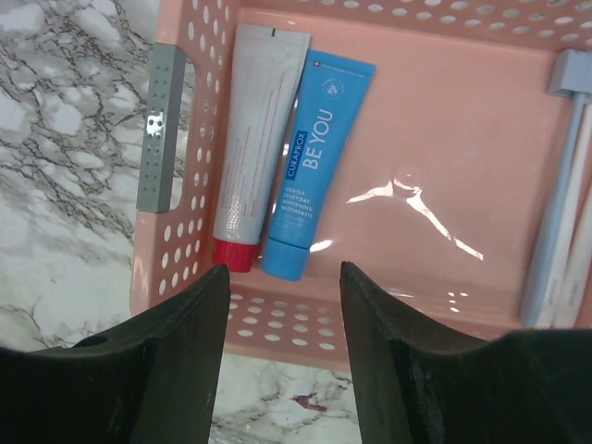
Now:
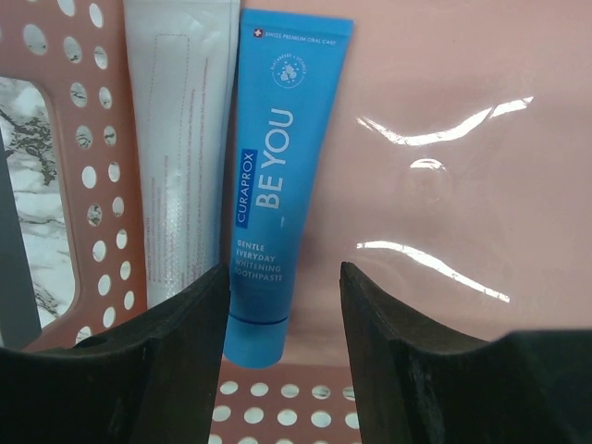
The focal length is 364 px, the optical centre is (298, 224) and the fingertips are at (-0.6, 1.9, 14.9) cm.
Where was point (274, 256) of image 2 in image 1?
[309, 200]
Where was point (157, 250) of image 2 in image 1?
[232, 186]
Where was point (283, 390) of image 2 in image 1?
[298, 308]
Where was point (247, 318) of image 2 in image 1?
[283, 240]
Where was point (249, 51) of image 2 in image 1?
[309, 73]
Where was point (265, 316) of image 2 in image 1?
[296, 241]
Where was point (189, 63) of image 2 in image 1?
[271, 74]
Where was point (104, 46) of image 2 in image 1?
[222, 56]
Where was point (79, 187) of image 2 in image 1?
[197, 134]
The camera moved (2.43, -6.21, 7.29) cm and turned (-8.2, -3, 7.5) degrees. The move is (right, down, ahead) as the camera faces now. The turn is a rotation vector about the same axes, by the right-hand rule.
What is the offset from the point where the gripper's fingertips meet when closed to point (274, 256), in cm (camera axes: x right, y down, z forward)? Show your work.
Same point in image 1: (309, 200)
Lens distortion: small
Corrected for the turn = (309, 200) rotated by (8.2, 3, -7.5) degrees = (322, 144)
Parallax in y = 144 − 256 = -112 px
Pixels from centre = 144 − 224 = -80 px
Depth = (focal length × move down − pixels from centre × move ahead) ÷ parallax = (364 × (-6.21) − (-80) × 7.29) ÷ (-112) = (-2260.44 − (-583.2)) ÷ (-112) = -1677.24 ÷ (-112) = 15.0 cm
Right of the camera = (x − centre x) × depth ÷ focal length = (274 − 298) × 15.0 ÷ 364 = -1.0 cm
Down from the camera = (y − centre y) × depth ÷ focal length = (256 − 224) × 15.0 ÷ 364 = 1.3 cm
From the fingertips = (right, down, depth) − fingertips = (-1.0, 1.3, 15.0) − (-0.6, 1.9, 14.9) = (-0.4, -0.6, 0.1) cm
Would the fingertips close on that exact spot? maybe
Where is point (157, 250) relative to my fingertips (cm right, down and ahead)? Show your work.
Same point in image 1: (232, 186)
Lens distortion: small
Corrected for the turn = (232, 186) rotated by (8.2, 3, -7.5) degrees = (242, 141)
Parallax in y = 141 − 250 = -109 px
Pixels from centre = 141 − 224 = -83 px
Depth = (focal length × move down − pixels from centre × move ahead) ÷ parallax = (364 × (-6.21) − (-83) × 7.29) ÷ (-109) = (-2260.44 − (-605.07)) ÷ (-109) = -1655.37 ÷ (-109) = 15.2 cm
Right of the camera = (x − centre x) × depth ÷ focal length = (157 − 298) × 15.2 ÷ 364 = -5.9 cm
Down from the camera = (y − centre y) × depth ÷ focal length = (250 − 224) × 15.2 ÷ 364 = 1.1 cm
From the fingertips = (right, down, depth) − fingertips = (-5.9, 1.1, 15.2) − (-0.6, 1.9, 14.9) = (-5.3, -0.8, 0.3) cm
Would the fingertips close on that exact spot? no
